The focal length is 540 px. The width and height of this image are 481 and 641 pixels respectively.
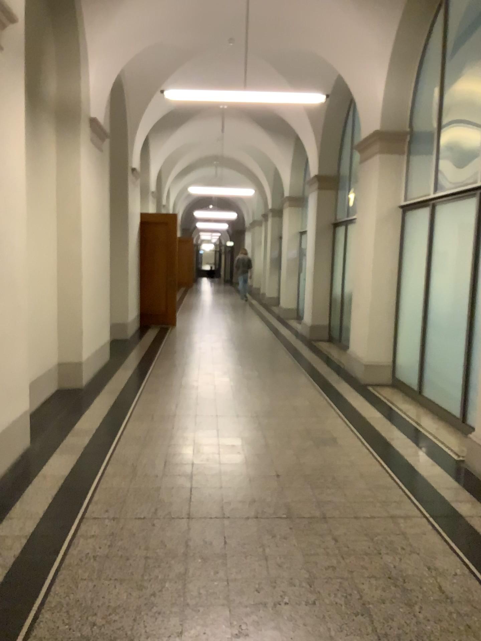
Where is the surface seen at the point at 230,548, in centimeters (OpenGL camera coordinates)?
(-6, -120, -281)

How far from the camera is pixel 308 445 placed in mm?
4348

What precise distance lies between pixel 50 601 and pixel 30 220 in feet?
11.4

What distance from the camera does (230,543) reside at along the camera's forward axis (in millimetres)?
2854

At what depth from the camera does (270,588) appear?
2494 millimetres

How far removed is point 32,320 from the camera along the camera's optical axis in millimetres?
4461

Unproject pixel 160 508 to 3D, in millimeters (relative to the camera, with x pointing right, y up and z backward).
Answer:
(-485, -1134, -3223)

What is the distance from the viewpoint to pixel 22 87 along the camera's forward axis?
3721mm

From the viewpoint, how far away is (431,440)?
455 centimetres

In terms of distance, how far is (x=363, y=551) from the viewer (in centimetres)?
282

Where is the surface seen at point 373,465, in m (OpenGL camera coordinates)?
(0.97, -1.08, -3.96)

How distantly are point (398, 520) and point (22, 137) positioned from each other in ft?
11.4

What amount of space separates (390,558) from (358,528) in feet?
1.03

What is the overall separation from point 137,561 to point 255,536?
647 millimetres

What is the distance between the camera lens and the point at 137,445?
13.9 ft

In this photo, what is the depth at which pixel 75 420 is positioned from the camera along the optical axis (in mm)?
4723

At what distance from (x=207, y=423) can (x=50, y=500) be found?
5.84 feet
